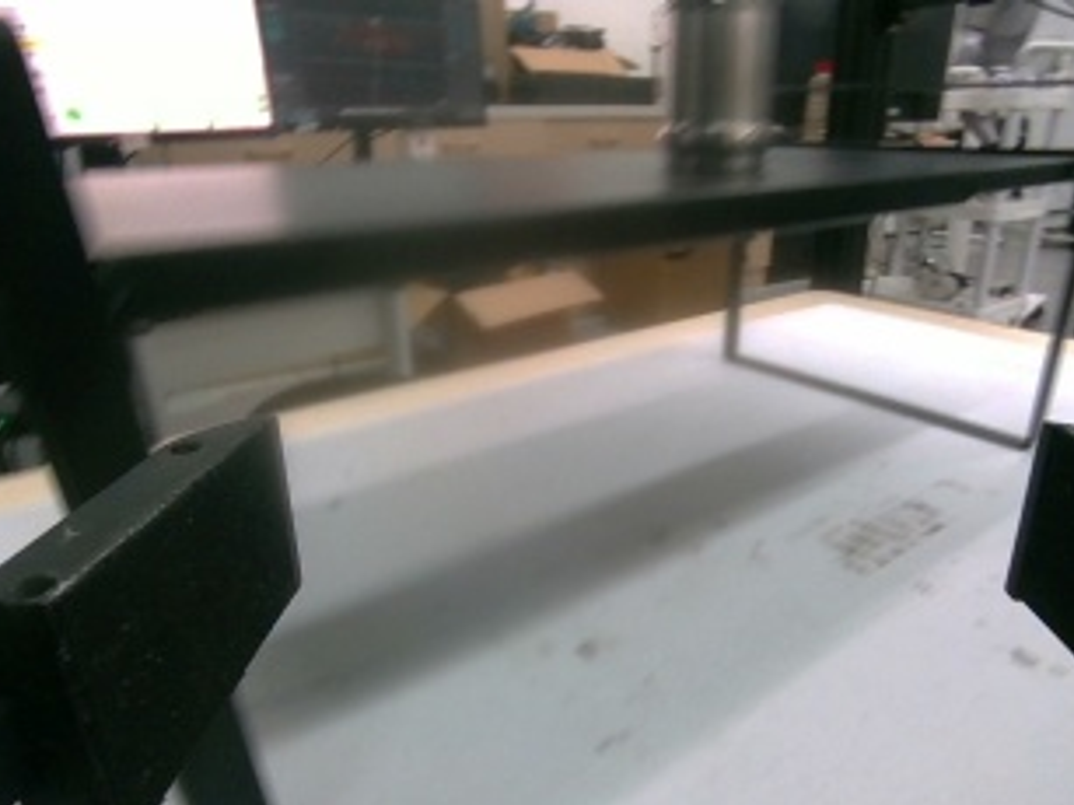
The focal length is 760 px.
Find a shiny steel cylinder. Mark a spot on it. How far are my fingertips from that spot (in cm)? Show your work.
Where the fingertips would meet: pixel (639, 471), depth ≈ 11.4 cm
Shiny steel cylinder: pixel (718, 131), depth ≈ 27.5 cm
Ahead = object depth − fingertip depth = 27.5 − 11.4 = 16.1 cm
Right of the fingertips ≈ 4.3 cm
Down from the fingertips ≈ -11.3 cm
Straight-line distance = √(ahead² + right² + down²) = √(16.1² + 4.3² + (-11.3)²) = 20.1 cm
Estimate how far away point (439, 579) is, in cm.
29.4
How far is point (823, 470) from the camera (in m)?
0.38
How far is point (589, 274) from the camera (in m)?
3.04
